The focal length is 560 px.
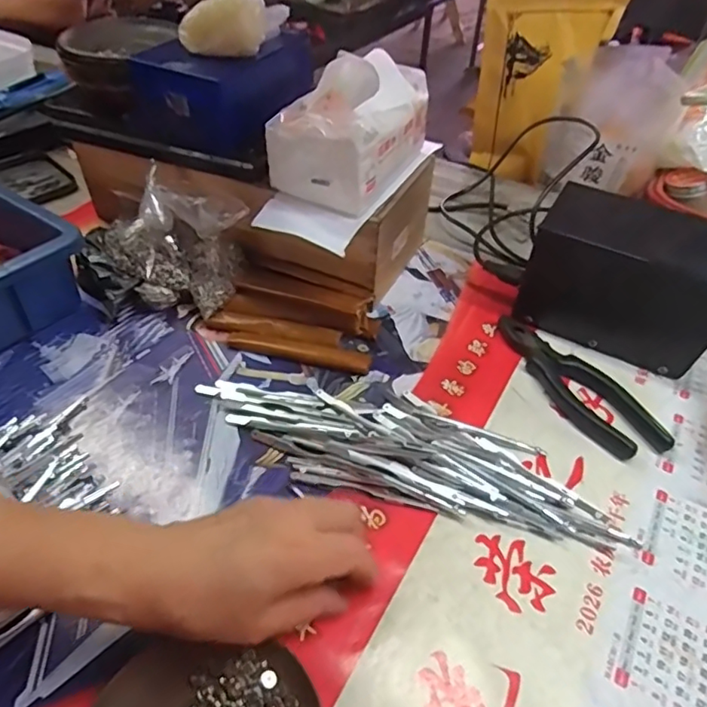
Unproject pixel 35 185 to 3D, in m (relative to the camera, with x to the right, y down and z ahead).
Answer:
(-0.388, -0.205, 0.683)

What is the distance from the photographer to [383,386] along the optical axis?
46.6cm

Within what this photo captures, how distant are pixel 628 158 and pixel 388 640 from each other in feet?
1.915

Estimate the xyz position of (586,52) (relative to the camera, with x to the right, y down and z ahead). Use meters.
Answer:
(0.276, -0.358, 0.666)

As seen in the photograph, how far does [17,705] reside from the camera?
29.2 cm

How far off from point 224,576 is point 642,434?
0.336 meters

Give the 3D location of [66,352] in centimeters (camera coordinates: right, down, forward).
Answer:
(-24.6, -0.1, 48.0)

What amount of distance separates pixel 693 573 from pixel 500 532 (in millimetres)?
124

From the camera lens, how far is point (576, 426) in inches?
17.63

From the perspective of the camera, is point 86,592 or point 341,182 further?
point 341,182

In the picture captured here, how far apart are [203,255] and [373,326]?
0.171 metres

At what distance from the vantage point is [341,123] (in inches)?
16.82

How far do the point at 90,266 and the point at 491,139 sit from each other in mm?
504

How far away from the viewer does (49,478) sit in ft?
1.202

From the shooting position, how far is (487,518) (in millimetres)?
381

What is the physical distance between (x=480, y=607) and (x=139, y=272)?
39.7cm

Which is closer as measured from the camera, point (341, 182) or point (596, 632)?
point (596, 632)

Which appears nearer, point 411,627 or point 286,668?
point 286,668

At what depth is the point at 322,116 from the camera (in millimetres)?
430

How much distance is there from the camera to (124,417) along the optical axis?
0.433 meters

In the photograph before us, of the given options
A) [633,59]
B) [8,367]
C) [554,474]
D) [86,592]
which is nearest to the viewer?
[86,592]

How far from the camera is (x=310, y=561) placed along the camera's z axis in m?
0.283

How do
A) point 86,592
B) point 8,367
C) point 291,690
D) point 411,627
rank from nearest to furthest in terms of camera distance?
1. point 86,592
2. point 291,690
3. point 411,627
4. point 8,367
